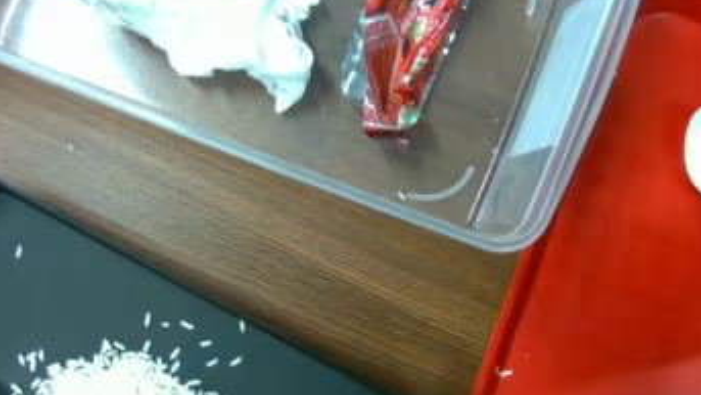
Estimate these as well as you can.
**Estimate how far from the lens the red foil wrapper at (422, 19) is. Measure in millimeters. A rough figure will do. Tell me briefly.**
The red foil wrapper at (422, 19) sits about 333 mm away.

**For this image, determine the depth of the point at (129, 191). Measure in millimeters. A rough figure will do. Tell me briefly.**
Its depth is about 348 mm.

**i need the depth for the white tissue wad at (215, 25)
Measure in millimeters. A rough figure will do. Tell me briefly.**
Close to 319 mm.

**I need to know if the point at (117, 181) is closer than 100 mm to the camera. Answer yes or no.**
no

**Estimate the true distance between the red foil wrapper at (422, 19) and the white tissue wad at (215, 25). Measure in millimeters. A rough figure will do. Tell me briefly.**
Around 97 mm.

**What is the depth value of the point at (428, 89)? Measure in millimeters. A rough figure will do. Tell me briefly.**
It's 346 mm away.

**Range to the point at (299, 389)? Measure in millimeters. A rough figure will do. Tell me briefly.**
Its depth is about 336 mm.

